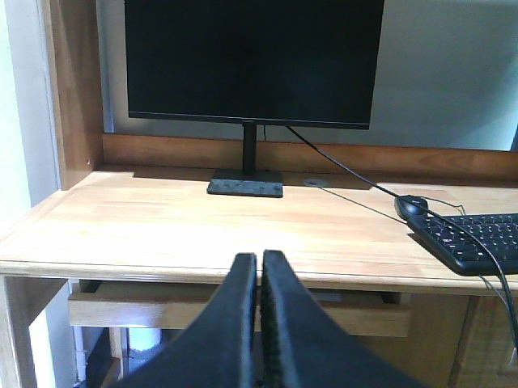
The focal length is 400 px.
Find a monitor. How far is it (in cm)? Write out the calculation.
Position in the image: (252, 61)
Edge pixels: (127, 98), (372, 98)
Size in the image = 372 - 127 = 245 px
True size ≈ 53.3 cm
Distance from the camera = focal length × true size / size in the image = 400 × 53.3 / 245 = 87.0 cm
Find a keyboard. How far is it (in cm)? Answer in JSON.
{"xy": [457, 246], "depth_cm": 66.4}
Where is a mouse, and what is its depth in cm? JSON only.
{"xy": [412, 207], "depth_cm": 81.6}
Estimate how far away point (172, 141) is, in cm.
104.7
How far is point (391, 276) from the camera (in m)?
0.609
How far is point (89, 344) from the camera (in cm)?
112.1
